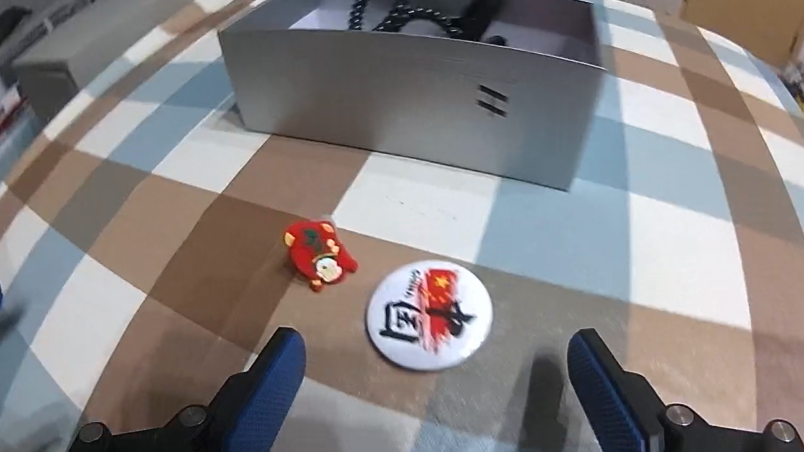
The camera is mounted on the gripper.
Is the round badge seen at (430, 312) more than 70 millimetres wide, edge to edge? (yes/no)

No

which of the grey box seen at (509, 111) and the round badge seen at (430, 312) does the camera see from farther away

The grey box

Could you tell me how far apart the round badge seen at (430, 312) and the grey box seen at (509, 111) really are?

About 8.5 centimetres

